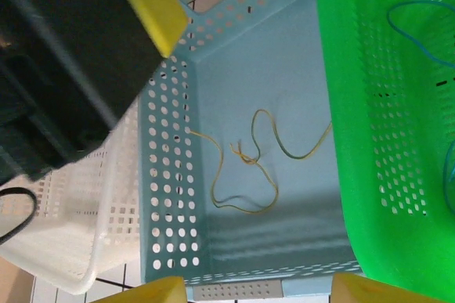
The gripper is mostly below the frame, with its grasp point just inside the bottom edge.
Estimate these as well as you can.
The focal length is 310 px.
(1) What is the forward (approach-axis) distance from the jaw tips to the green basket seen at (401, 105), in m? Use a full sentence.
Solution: Looking down the gripper's axis, the fingertips are behind the green basket seen at (401, 105) by 0.148 m.
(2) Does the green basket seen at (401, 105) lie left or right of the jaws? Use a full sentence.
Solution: Measured against the claw, the green basket seen at (401, 105) lies right.
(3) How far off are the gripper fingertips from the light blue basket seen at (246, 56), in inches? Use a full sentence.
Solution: The light blue basket seen at (246, 56) lies roughly 12.1 in from the fingertips.
